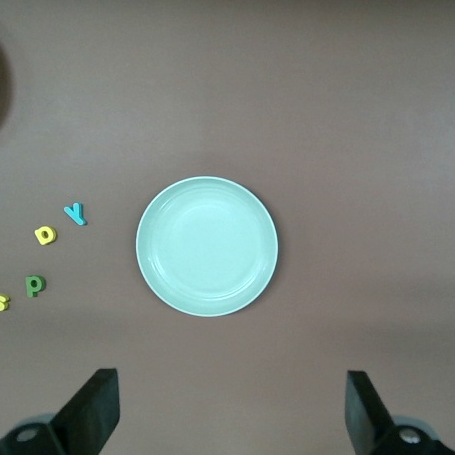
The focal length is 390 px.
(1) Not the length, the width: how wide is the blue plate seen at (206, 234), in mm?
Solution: 199mm
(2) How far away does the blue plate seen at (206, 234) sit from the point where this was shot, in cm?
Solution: 56.2cm
